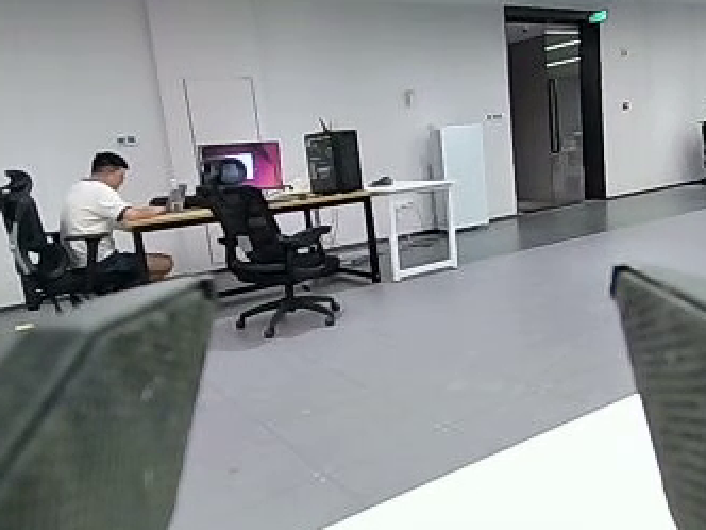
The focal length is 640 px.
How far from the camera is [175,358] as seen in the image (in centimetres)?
8.6

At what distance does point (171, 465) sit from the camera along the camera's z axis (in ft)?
0.28

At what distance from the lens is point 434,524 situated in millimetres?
451

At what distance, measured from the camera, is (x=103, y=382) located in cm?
7.1

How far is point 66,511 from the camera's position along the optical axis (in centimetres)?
6.7

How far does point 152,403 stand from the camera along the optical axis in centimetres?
8.1

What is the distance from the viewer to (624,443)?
1.804ft

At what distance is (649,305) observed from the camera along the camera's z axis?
8.4 cm

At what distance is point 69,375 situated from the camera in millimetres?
68

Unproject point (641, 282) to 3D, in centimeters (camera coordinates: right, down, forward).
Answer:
(4.0, 0.2, 8.6)
